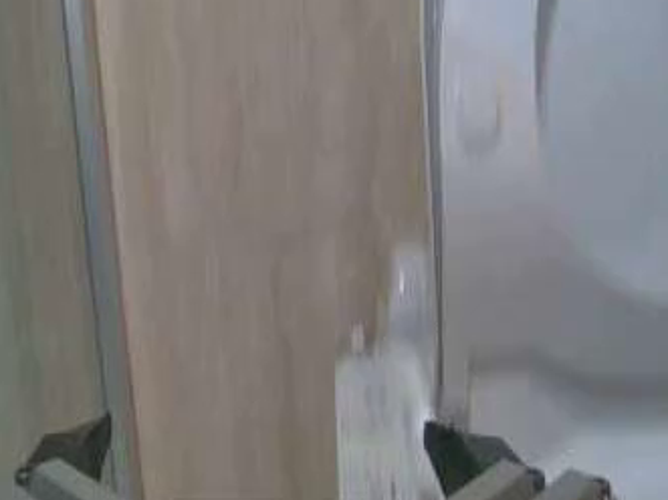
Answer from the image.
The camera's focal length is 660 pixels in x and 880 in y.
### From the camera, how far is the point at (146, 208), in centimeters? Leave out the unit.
87.8

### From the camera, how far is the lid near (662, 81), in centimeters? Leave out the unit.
61.2

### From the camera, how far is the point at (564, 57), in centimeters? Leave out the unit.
61.3

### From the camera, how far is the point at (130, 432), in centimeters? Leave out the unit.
87.0

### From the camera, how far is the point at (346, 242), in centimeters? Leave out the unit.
89.4

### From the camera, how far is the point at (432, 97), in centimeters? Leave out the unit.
55.4

